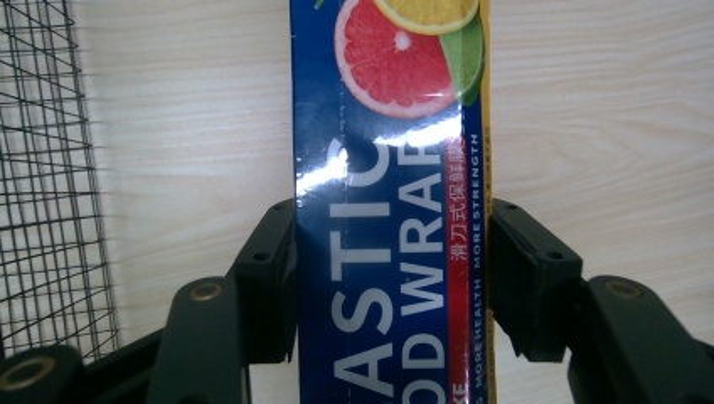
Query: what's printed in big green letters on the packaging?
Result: the big letters are white, not green
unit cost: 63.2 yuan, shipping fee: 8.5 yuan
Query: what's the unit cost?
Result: 63.2 yuan
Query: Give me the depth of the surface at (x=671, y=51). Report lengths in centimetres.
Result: Approximately 24.0 centimeters.
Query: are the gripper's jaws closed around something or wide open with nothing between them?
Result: closed around something
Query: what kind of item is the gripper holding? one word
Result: box
